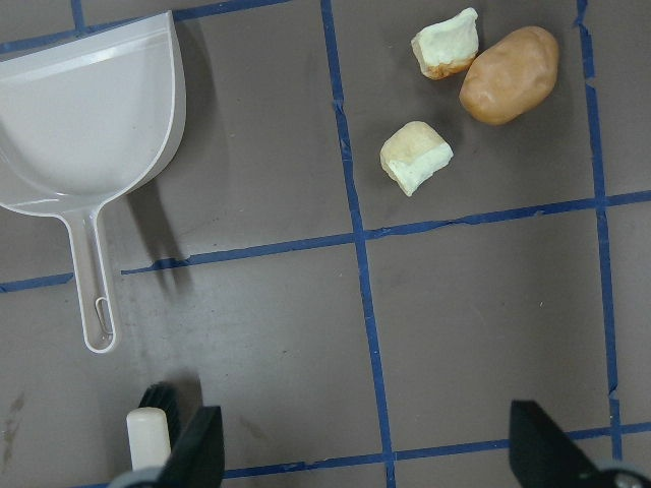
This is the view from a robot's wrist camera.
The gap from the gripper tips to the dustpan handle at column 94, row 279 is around 0.340 m.
